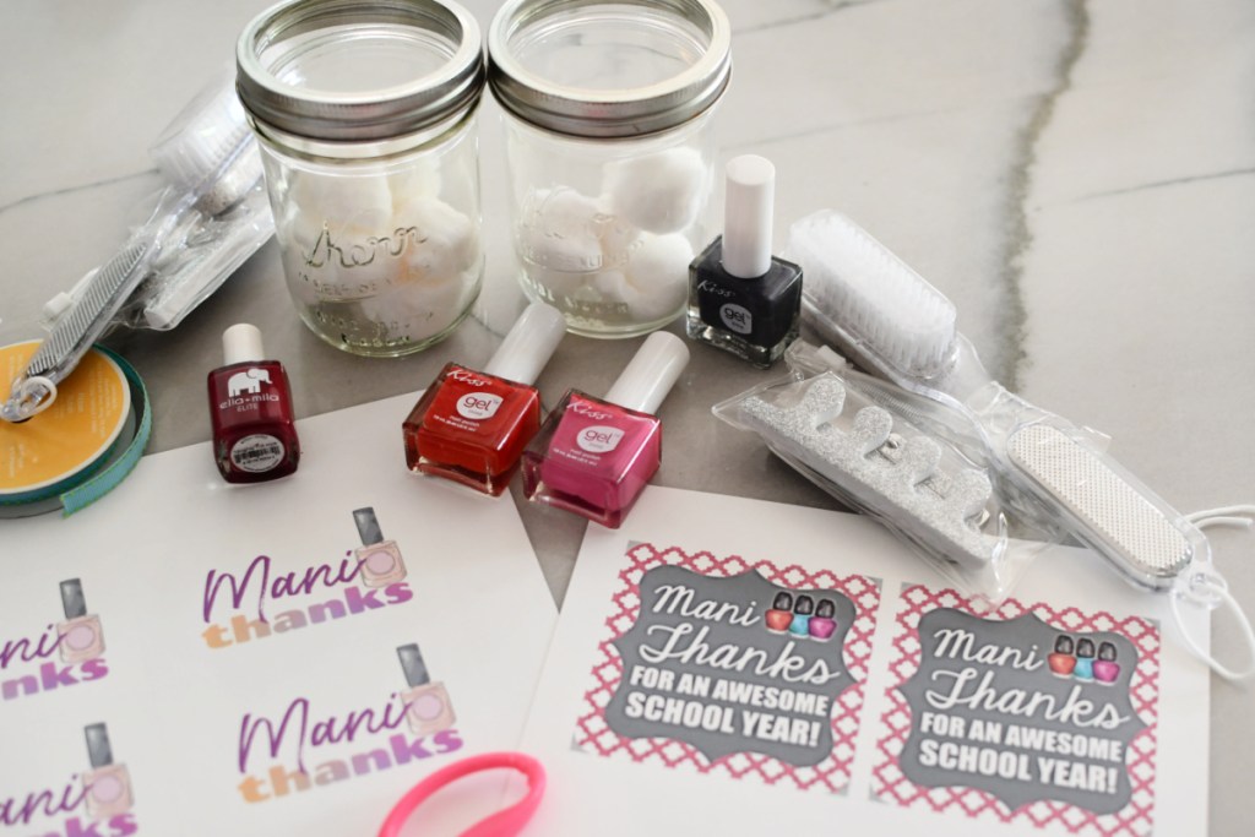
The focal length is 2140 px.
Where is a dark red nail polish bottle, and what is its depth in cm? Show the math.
Pixel: (251, 412)
Opposite edges: (239, 324), (261, 480)
Size in pixels = √((261 - 239)² + (480 - 324)²) = 158 px
Real size ≈ 4.6 cm
Depth = focal length · real size / size in pixels = 2140 · 4.6 / 158 = 62.3 cm
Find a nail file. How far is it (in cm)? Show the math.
Pixel: (959, 379)
Opposite edges: (793, 232), (1178, 571)
Size in pixels = √((1178 - 793)² + (571 - 232)²) = 513 px
Real size ≈ 15.3 cm
Depth = focal length · real size / size in pixels = 2140 · 15.3 / 513 = 63.8 cm
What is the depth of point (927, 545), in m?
0.603
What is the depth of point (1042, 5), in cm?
77.5
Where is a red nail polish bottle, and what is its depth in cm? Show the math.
Pixel: (484, 408)
Opposite edges: (432, 476), (558, 310)
Size in pixels = √((558 - 432)² + (476 - 310)²) = 208 px
Real size ≈ 6.0 cm
Depth = focal length · real size / size in pixels = 2140 · 6.0 / 208 = 61.7 cm
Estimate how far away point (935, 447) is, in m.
0.613
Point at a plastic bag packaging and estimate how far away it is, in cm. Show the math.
Pixel: (898, 468)
Opposite edges: (769, 382), (1032, 559)
Size in pixels = √((1032 - 769)² + (559 - 382)²) = 317 px
Real size ≈ 9.1 cm
Depth = focal length · real size / size in pixels = 2140 · 9.1 / 317 = 61.4 cm
